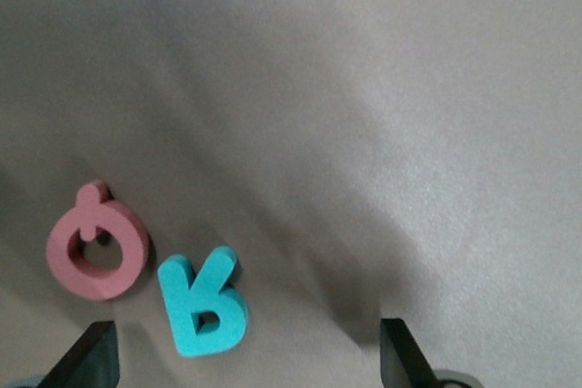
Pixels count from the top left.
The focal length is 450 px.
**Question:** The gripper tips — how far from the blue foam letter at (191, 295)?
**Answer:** Approx. 0.03 meters.

